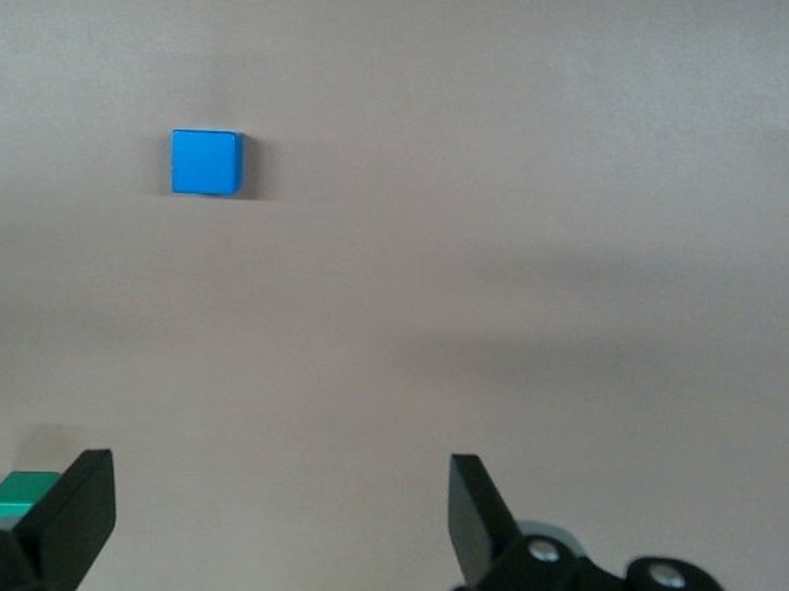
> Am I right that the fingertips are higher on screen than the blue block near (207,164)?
no
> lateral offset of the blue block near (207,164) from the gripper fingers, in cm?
left by 7.8 centimeters
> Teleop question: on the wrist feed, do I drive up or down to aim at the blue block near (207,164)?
up
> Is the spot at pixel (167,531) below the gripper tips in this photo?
yes
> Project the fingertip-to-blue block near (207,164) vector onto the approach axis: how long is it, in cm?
approximately 29.1 centimeters
